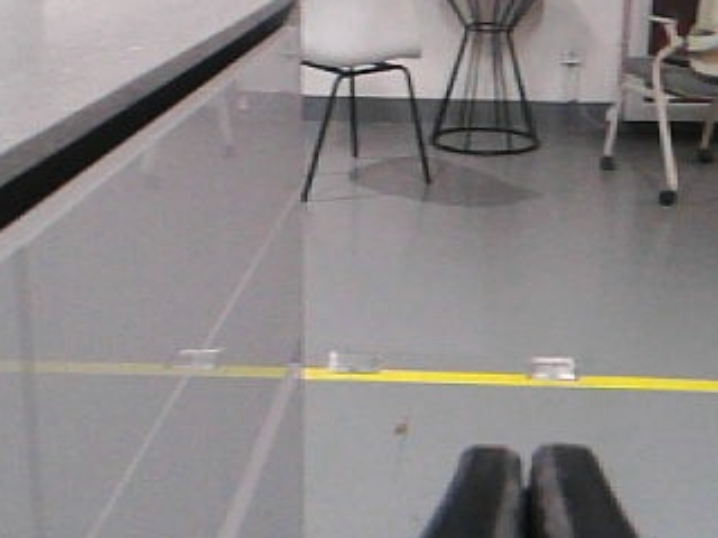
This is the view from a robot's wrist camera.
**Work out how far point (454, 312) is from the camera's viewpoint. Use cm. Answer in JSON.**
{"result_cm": 292.1}

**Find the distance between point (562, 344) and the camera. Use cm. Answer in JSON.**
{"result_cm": 271.2}

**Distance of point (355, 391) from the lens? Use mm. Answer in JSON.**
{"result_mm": 2478}

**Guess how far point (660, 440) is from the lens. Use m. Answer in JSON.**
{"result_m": 2.244}

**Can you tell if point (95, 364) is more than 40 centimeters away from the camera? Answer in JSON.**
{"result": true}

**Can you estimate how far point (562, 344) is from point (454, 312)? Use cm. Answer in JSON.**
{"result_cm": 33.3}

